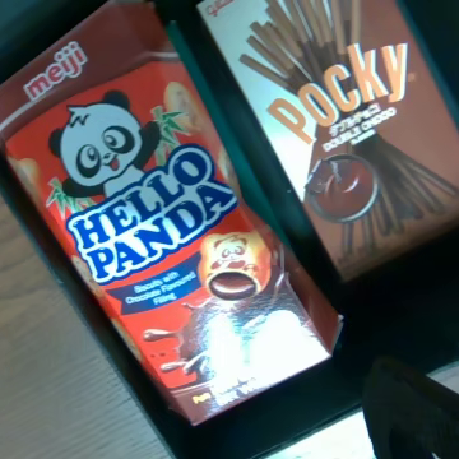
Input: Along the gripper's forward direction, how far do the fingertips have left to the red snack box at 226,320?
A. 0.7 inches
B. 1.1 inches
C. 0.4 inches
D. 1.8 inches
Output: D. 1.8 inches
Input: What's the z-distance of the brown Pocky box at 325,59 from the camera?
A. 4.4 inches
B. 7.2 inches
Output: B. 7.2 inches
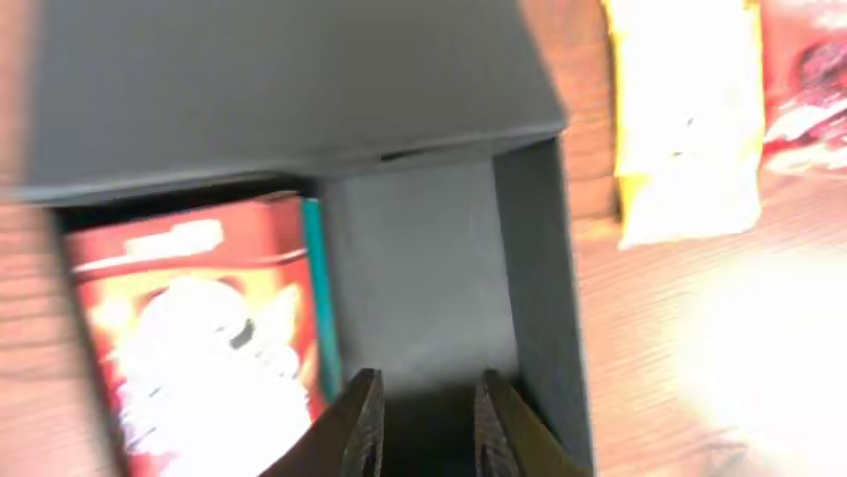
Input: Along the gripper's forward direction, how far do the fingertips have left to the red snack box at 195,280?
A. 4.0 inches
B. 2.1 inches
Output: B. 2.1 inches
